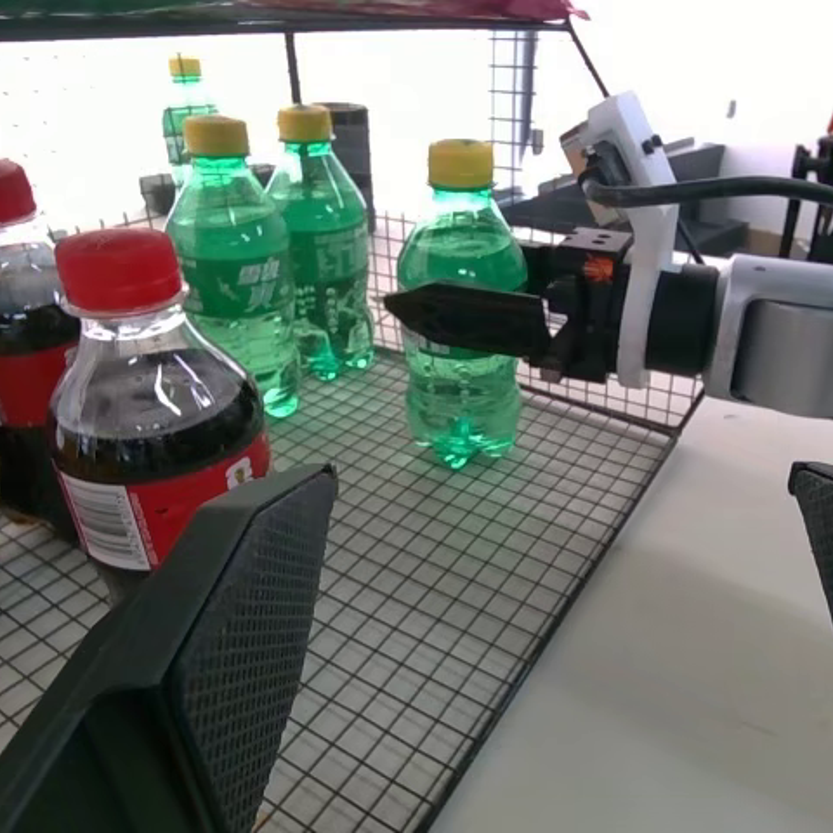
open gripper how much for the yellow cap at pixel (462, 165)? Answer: 1.0 inches
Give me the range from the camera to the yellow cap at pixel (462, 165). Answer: 11.1 inches
